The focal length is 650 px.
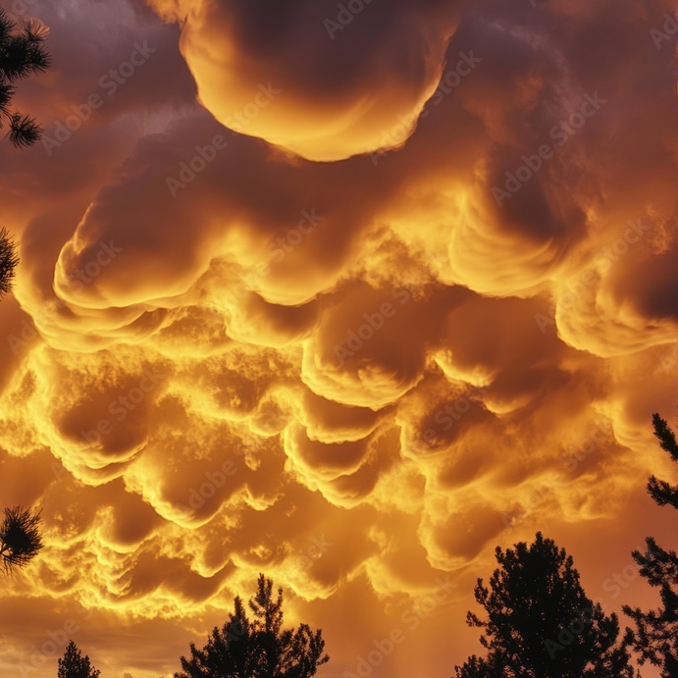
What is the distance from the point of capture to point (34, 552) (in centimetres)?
738

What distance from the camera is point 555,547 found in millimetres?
26257

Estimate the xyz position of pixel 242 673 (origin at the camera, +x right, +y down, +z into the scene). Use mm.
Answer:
(-3872, 13204, 26618)

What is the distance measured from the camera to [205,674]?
88.5ft

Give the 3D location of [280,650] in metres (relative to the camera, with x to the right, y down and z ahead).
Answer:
(-2.49, 12.76, 27.68)

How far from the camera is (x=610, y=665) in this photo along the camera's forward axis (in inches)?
936

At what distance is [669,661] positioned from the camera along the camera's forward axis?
72.7 ft

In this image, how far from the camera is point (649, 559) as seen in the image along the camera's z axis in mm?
23241

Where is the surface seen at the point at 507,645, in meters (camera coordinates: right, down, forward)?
(5.96, 10.83, 24.23)

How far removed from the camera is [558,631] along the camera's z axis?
78.1 ft

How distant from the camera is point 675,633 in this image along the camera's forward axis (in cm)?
2238

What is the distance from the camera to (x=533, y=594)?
976 inches
